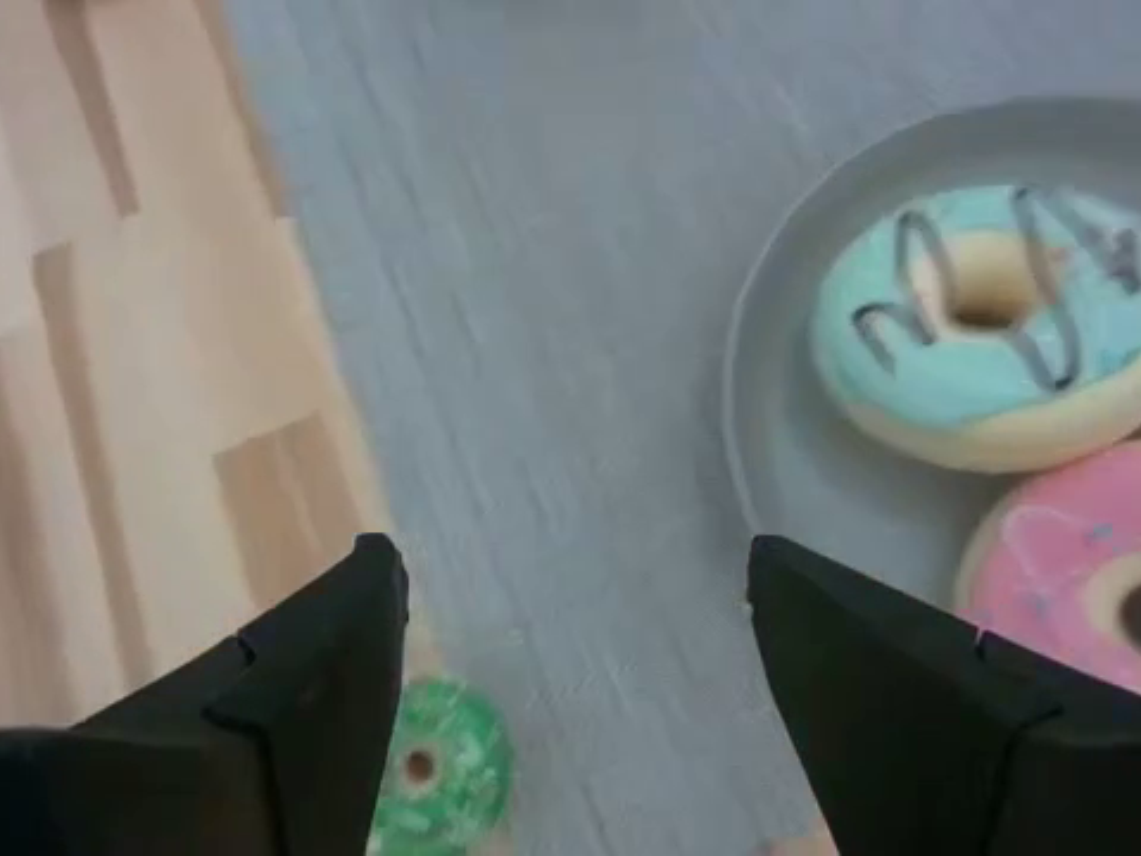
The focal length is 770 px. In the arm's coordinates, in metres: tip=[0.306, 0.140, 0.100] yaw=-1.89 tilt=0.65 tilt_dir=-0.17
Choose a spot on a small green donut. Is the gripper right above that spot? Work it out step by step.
Small green donut: pixel (436, 766)
Going straight down, the gripper lands at: (589, 608)
Error right in the picture: about -0.040 m
Error up in the picture: about -0.039 m
Picture right, in the arm's axes = (cos(yaw), sin(yaw)) = (cos(-1.89), sin(-1.89)) = (-0.314, -0.949)
Picture up, in the arm's axes = (-sin(yaw), cos(yaw)) = (0.949, -0.314)
Move = error right * picture right + error up * picture up = -0.040 * (-0.314, -0.949) + (-0.039) * (0.949, -0.314) = (-0.024, 0.050) m
New position = tip + move = (0.306, 0.140) + (-0.024, 0.050) = (0.282, 0.190) m
Length of the move = sqrt((-0.024)^2 + 0.050^2) = 0.055 m
Lined up (within 0.02 m)? 0.055 >= 0.02, so no
